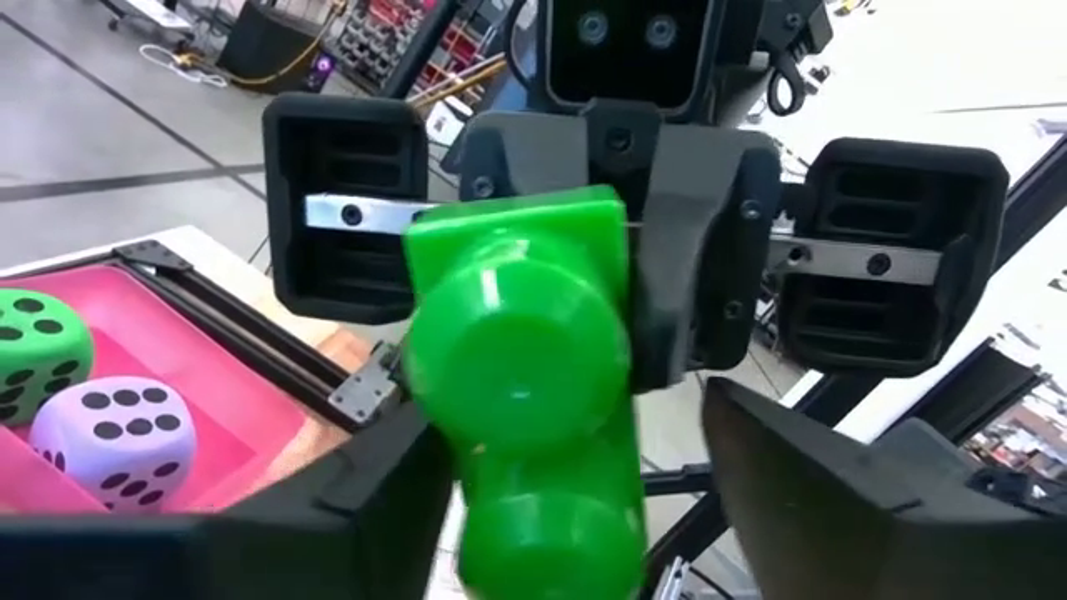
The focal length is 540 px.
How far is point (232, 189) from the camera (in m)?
2.923
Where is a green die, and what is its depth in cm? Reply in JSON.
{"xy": [45, 339], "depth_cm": 40.3}
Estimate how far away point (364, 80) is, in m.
4.695
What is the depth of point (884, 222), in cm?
14.5
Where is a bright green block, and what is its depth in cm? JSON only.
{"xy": [517, 350], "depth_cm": 6.7}
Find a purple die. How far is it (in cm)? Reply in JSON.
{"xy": [112, 432], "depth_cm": 37.6}
